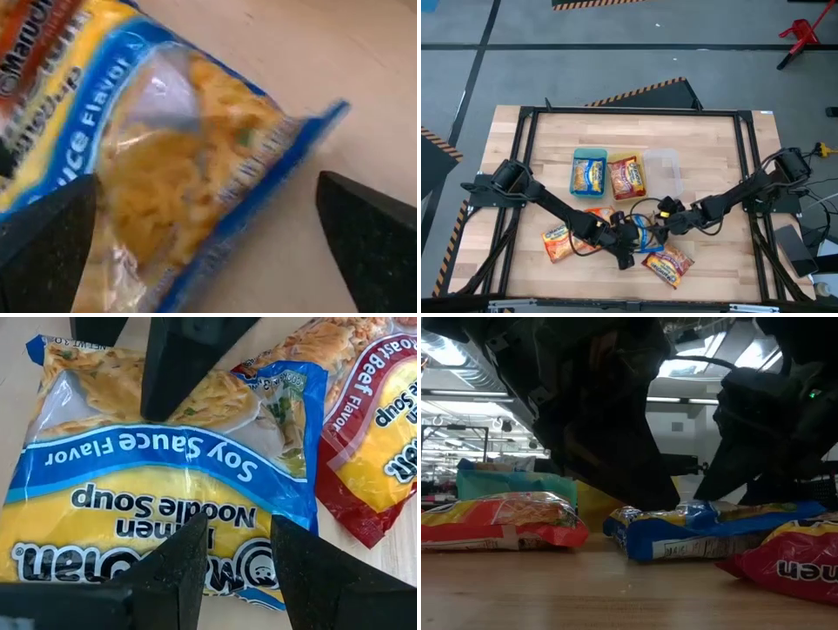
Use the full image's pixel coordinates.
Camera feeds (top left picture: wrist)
Hand frame: the orange packet at (27, 1)'s up/down offset from the tool axis?
(A) 2.0 in down
(B) 2.0 in up
Answer:
B
How far do the fingertips need to slide left or right to match up with the orange packet at (27, 1)?
(A) 3.1 in to the right
(B) 3.1 in to the left
Answer:
B
Would a 1.6 in advance of the TCP along its approach vector fall short of the orange packet at (27, 1)?
(A) Yes
(B) No
Answer:
A
